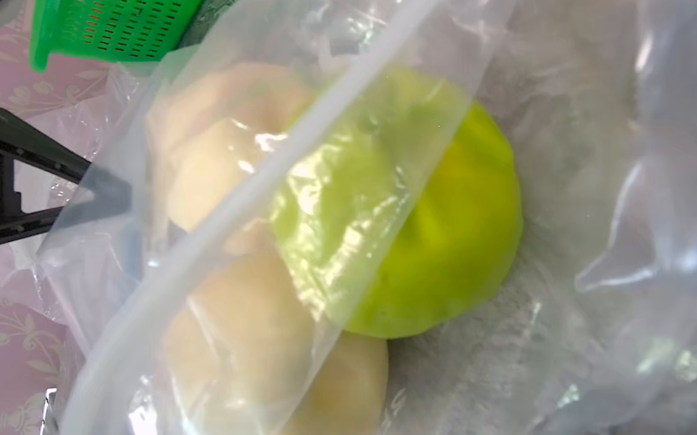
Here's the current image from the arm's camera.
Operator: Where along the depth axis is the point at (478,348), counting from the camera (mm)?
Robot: 133 mm.
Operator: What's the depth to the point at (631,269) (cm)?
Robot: 10.2 cm.
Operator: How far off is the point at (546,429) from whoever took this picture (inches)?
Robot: 4.5 in.
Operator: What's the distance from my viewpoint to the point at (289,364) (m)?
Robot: 0.124 m.
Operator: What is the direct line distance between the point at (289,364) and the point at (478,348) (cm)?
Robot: 5.9 cm.
